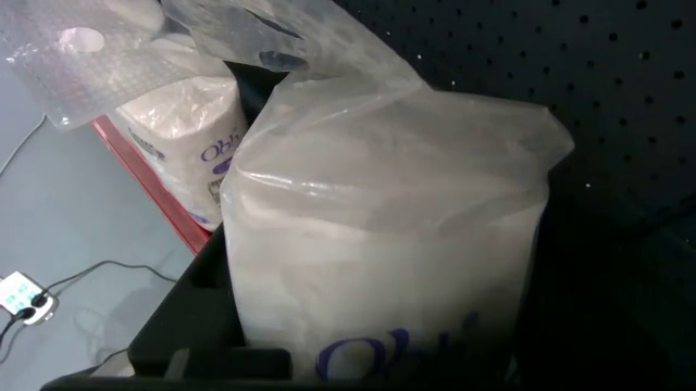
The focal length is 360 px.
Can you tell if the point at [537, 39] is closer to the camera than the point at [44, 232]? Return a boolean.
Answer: True
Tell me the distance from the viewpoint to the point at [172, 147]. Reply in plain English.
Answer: The point at [172, 147] sits 20.7 cm from the camera.
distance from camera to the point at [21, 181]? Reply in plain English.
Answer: The point at [21, 181] is at a depth of 126.5 cm.
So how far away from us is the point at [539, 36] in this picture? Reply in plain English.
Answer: By my estimate, the point at [539, 36] is 29.2 cm from the camera.
